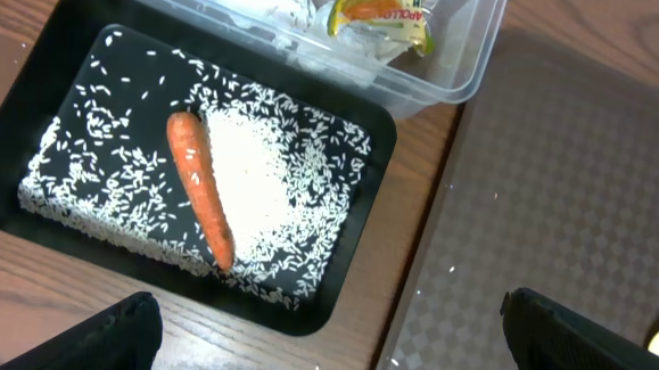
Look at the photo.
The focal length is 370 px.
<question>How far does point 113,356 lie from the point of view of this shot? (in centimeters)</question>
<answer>About 7.7 cm from the camera.</answer>
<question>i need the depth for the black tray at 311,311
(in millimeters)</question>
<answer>Maybe 300 mm.</answer>
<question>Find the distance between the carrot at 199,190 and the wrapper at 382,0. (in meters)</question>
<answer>Around 0.212 m, point to point.</answer>
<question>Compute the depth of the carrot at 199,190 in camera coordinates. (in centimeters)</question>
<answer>Close to 28.3 cm.</answer>
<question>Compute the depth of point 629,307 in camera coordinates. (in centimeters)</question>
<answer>It's about 34.9 cm away.</answer>
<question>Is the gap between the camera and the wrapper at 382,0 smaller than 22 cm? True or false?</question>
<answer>false</answer>
